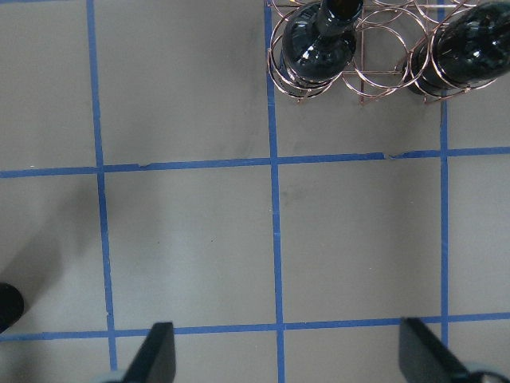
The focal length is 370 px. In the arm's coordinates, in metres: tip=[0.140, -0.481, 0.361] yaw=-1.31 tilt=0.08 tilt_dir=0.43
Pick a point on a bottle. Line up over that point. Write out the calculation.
Bottle: pixel (319, 39)
Going straight down, the gripper lands at: (269, 228)
Gap right in the image ≈ 0.042 m
Gap up in the image ≈ 0.187 m
Image right, in the arm's axes = (cos(yaw), sin(yaw)) = (cos(-1.31), sin(-1.31)) = (0.258, -0.966)
Image up, in the arm's axes = (-sin(yaw), cos(yaw)) = (0.966, 0.258)
Move = gap right × image right + gap up × image up = 0.042 × (0.258, -0.966) + 0.187 × (0.966, 0.258) = (0.191, 0.008) m
Goal = tip + move = (0.140, -0.481) + (0.191, 0.008) = (0.331, -0.473) m
Length of the move = √(0.191² + 0.008²) = 0.191 m
Lined up before moving (within 0.02 m)? 0.191 ≥ 0.02, so no
